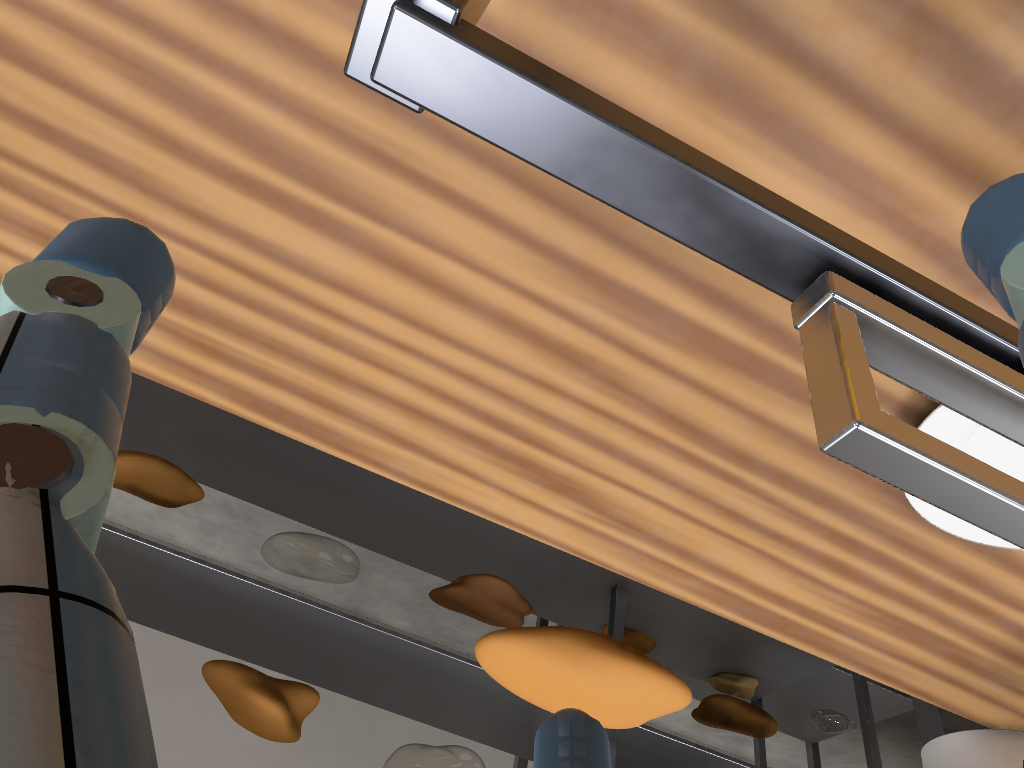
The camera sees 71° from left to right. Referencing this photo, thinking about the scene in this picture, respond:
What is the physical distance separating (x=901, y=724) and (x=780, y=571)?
2.674 m

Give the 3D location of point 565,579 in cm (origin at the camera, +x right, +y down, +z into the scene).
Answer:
(13.8, 50.5, 183.6)

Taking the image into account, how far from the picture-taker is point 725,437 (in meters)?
0.650

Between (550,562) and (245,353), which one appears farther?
(550,562)

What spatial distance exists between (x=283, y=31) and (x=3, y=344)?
0.447m

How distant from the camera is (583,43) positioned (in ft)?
1.419

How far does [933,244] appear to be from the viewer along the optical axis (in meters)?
0.484

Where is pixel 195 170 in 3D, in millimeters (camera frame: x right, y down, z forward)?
(-243, -164, 546)

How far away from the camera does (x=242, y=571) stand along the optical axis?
114.02 inches

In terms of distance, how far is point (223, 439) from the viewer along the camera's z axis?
1663 millimetres

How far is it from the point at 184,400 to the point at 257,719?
0.701m

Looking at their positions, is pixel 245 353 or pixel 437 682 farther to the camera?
pixel 437 682

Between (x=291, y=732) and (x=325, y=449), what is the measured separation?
0.782 meters

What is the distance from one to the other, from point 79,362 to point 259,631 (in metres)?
1.563

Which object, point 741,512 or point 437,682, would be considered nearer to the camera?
point 741,512

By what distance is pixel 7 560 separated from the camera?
0.060 metres

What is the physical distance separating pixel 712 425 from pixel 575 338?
0.508 ft

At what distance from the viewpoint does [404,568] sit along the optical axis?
8.711ft

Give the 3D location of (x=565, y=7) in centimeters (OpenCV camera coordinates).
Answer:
(3.2, -22.3, 42.0)

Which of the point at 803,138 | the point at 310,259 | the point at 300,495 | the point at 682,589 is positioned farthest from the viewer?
the point at 300,495

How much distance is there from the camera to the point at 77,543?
66 millimetres

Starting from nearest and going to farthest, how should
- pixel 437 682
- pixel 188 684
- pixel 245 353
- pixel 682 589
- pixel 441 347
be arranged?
pixel 441 347, pixel 245 353, pixel 682 589, pixel 437 682, pixel 188 684

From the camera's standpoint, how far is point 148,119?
0.522 meters
